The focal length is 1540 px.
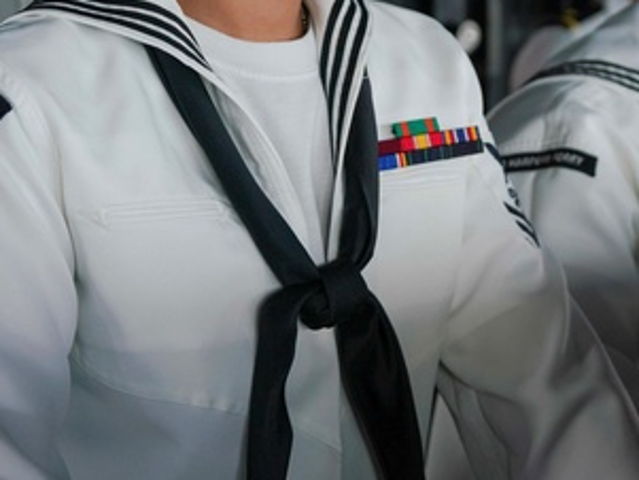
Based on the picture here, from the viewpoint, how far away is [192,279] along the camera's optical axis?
1433mm

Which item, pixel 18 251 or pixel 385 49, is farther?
pixel 385 49

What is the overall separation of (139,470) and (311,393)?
6.5 inches

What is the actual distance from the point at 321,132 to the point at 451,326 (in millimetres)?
253

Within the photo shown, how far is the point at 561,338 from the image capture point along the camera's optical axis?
62.3 inches

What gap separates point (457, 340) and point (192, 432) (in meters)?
0.31

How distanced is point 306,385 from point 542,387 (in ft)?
0.79

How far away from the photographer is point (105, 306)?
1413mm

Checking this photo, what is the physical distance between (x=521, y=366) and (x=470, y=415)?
0.13m

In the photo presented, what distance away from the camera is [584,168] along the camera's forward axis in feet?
6.60

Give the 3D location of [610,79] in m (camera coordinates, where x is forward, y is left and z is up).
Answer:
(2.11, -0.40, 0.22)

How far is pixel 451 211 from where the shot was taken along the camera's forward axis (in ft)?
5.22

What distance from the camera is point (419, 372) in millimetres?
1601

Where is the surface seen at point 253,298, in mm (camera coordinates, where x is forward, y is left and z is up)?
(1456, 57, -52)

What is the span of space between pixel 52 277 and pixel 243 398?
0.22m

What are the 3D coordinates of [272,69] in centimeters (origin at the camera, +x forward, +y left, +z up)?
(155, 5, 17)

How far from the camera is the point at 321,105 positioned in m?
1.55

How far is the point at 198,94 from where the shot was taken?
1429 mm

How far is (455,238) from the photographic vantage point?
1605 mm
